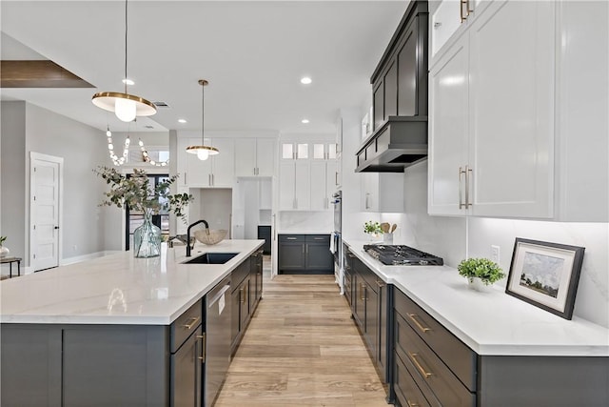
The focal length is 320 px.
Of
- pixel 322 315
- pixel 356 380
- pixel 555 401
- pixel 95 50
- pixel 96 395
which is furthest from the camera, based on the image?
pixel 322 315

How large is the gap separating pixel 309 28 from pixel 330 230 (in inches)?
186

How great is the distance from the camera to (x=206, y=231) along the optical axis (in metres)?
3.55

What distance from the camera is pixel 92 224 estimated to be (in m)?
7.44

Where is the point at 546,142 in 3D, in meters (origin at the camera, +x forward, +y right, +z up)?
(1.11, 0.85, 0.21)

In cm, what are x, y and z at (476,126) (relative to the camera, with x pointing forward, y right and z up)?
(154, 84, 38)

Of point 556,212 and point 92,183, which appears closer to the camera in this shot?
point 556,212

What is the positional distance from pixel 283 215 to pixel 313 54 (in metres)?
4.18

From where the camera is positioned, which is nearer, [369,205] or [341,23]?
[341,23]

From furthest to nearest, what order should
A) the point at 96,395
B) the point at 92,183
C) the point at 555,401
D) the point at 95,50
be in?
1. the point at 92,183
2. the point at 95,50
3. the point at 96,395
4. the point at 555,401

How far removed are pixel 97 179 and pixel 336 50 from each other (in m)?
6.95

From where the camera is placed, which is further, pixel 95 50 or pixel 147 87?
pixel 147 87

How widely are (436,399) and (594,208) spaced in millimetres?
985

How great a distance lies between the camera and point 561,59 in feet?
3.49

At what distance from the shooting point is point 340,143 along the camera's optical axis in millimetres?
5105

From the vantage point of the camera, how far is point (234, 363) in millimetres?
2715

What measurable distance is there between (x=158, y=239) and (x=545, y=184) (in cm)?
267

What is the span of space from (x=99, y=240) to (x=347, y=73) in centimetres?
716

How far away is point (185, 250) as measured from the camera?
330 centimetres

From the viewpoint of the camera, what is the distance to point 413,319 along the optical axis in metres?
1.69

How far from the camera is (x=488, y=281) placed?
5.40ft

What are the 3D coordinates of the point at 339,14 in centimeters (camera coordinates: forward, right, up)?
(256, 28, 152)

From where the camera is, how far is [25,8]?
96.3 inches
